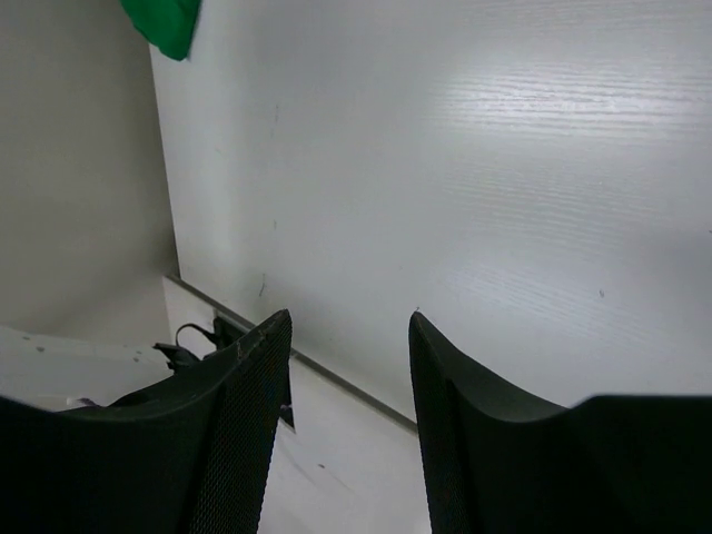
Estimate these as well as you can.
Question: Estimate the extra distance from the camera to point (41,38) compared with point (607,83). No need to be exact.
Answer: Point (41,38) is 35cm farther back.

Question: Point (41,38) to point (6,345), how far? No need to be exact.
Answer: roughly 46cm

Question: Camera distance of point (582,193)? No need to be exact.
Answer: About 29cm from the camera.

Question: For this image, determine the depth of point (378,243). No need to be exact.
Answer: Estimated at 43cm.

Question: depth of point (10,385)
No need to be exact.
Answer: Close to 41cm.

Question: Range to point (6,345)? No need to be exact.
Answer: Somewhere near 40cm.

Question: What's the distance from my viewpoint to point (550,476)? No need to be exact.
Answer: It's roughly 4cm from the lens.

